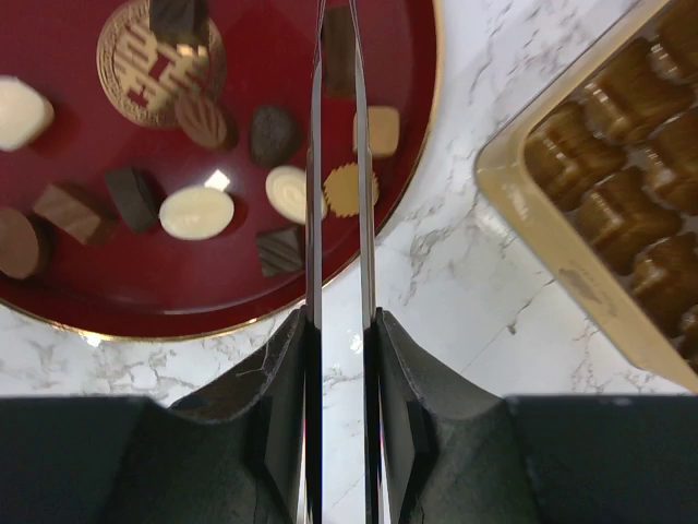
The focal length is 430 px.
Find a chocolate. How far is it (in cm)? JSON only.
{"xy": [63, 202], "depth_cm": 22.3}
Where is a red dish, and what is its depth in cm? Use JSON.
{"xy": [154, 284], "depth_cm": 24.2}
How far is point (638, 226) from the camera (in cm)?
23.4
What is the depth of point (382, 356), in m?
0.116
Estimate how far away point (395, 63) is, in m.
0.240
